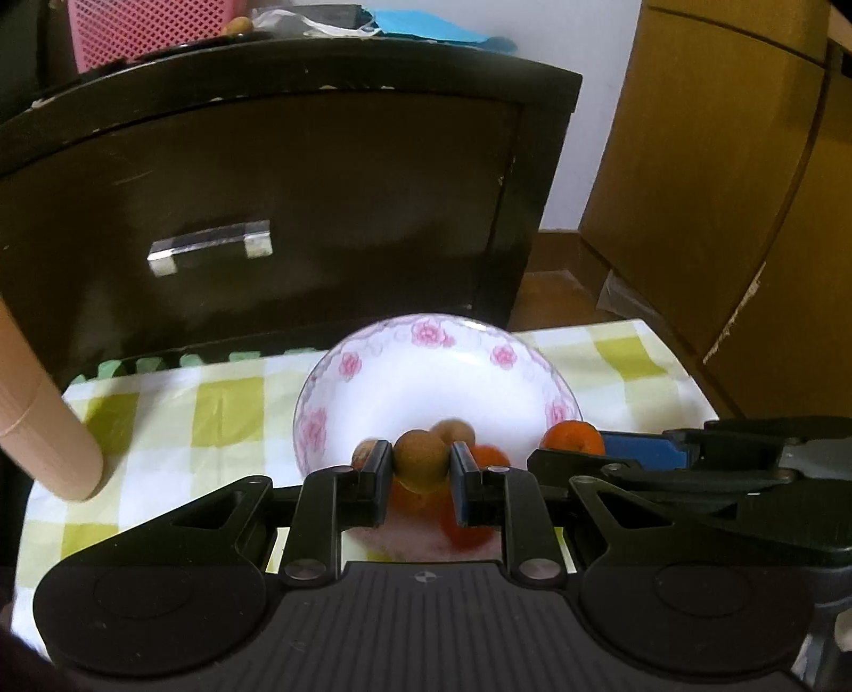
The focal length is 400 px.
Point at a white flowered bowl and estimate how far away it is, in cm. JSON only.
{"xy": [412, 371], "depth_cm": 29.7}
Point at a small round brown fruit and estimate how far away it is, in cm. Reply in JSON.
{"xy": [421, 455], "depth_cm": 14.2}
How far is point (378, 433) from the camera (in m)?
0.263
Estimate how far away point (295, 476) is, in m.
0.242
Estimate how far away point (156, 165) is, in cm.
19.3
